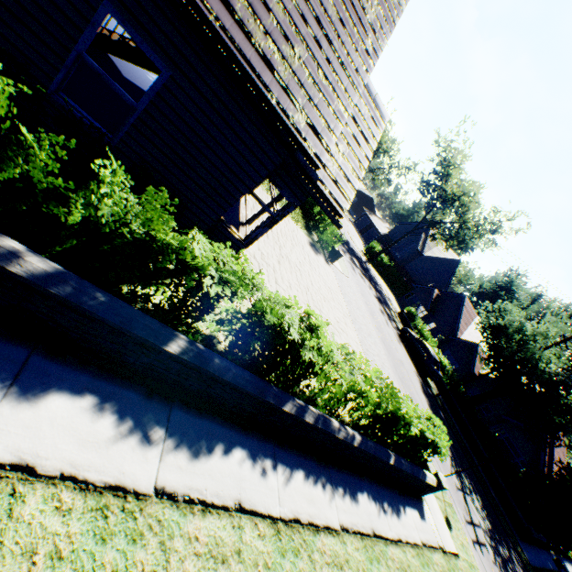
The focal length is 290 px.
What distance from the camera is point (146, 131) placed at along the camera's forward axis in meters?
4.86

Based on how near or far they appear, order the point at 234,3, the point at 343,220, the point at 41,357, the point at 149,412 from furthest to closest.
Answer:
the point at 343,220 > the point at 234,3 > the point at 149,412 > the point at 41,357

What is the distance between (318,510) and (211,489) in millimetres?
2524

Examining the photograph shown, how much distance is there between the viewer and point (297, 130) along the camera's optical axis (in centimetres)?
492

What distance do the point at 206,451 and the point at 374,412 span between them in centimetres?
438

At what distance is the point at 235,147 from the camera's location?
515cm

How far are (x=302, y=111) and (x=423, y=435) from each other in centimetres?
837

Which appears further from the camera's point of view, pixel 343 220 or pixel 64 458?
pixel 343 220

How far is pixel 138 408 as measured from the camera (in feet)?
12.3

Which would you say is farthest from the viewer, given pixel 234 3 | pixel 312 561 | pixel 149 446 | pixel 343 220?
pixel 343 220

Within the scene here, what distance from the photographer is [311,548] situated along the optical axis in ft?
15.4

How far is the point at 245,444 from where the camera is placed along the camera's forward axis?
15.8 ft

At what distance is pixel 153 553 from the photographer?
9.89ft

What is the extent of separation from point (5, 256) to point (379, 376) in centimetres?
740

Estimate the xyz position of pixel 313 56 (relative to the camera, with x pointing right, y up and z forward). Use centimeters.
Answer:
(48, 406, 519)

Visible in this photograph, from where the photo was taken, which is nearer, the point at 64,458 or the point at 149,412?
the point at 64,458

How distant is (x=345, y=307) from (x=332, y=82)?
11711 mm

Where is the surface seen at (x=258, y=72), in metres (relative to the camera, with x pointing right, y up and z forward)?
(-0.40, 3.20, 4.41)

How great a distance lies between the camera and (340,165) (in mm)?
6190

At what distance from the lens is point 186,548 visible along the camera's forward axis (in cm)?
328

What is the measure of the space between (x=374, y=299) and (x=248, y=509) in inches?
929

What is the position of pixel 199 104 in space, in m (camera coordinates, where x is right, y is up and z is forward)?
(-1.38, 2.91, 4.69)

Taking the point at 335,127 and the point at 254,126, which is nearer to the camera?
the point at 254,126
